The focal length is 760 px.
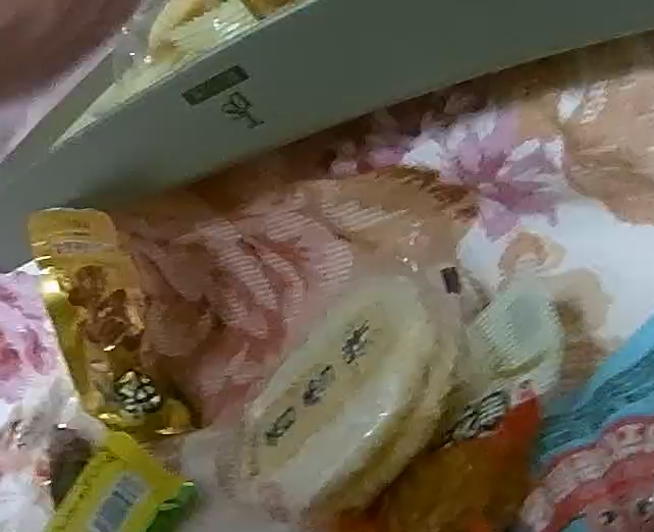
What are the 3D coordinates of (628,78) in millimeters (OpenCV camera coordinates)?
(73, -49, 174)

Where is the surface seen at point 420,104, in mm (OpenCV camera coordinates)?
(26, -47, 213)

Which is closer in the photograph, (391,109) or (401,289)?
(401,289)

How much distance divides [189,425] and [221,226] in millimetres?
74

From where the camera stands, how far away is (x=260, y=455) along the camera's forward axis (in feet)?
0.663

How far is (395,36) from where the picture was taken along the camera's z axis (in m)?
0.173

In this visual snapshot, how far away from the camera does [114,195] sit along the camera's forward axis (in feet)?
0.840

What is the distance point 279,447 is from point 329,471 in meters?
0.027

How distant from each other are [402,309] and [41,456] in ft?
0.718

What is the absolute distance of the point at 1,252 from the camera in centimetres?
31.1

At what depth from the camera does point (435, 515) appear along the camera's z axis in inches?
6.04

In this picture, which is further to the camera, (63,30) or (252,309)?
(63,30)

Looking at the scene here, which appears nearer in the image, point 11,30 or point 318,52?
point 318,52

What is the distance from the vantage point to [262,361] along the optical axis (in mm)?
270

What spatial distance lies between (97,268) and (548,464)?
177 millimetres

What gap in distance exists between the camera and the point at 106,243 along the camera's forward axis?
0.259 metres

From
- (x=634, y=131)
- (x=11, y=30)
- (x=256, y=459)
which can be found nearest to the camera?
(x=634, y=131)

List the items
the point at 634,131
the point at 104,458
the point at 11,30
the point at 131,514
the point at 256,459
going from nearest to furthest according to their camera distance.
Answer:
the point at 634,131
the point at 256,459
the point at 131,514
the point at 104,458
the point at 11,30

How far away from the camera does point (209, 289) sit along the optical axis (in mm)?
292

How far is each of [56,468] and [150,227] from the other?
11.8cm

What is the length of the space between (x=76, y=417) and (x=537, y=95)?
24.8cm

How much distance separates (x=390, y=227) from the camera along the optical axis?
9.40 inches

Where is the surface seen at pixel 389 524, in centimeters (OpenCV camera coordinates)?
(1.4, 5.8, 16.2)
